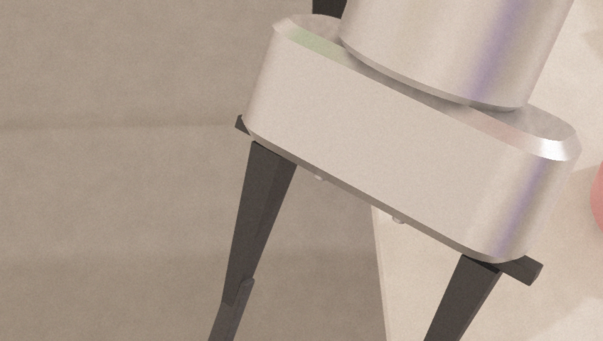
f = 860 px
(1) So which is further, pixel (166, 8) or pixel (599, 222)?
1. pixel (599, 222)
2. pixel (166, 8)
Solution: 2.
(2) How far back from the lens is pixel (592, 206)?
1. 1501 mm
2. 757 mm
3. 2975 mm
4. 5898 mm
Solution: 2.
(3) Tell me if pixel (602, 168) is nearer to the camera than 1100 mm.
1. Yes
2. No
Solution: 1.
